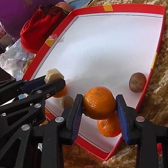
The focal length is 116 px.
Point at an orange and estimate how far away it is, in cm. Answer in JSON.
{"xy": [99, 102], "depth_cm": 10.3}
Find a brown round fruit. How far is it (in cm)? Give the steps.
Position in the image: (137, 82)
Opposite edges: (133, 92), (141, 72)
Size in the image = √((141 - 133)² + (92 - 72)²) = 22 px
Physical size ≈ 2.7 cm
Depth = focal length · physical size / size in the image = 116 · 2.7 / 22 = 14.2 cm
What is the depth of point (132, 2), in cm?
25.2
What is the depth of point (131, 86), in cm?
14.3
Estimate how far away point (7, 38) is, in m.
0.520
